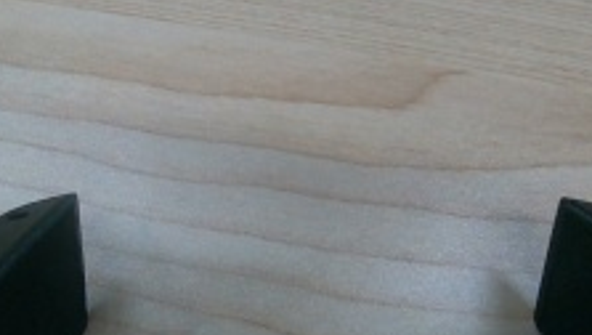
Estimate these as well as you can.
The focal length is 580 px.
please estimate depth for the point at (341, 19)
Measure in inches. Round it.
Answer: around 5 in
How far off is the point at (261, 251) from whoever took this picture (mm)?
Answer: around 106 mm
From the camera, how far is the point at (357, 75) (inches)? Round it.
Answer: around 5 in
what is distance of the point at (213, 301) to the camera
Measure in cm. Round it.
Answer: around 10 cm
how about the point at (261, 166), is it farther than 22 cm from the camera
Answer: no
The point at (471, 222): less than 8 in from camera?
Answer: yes
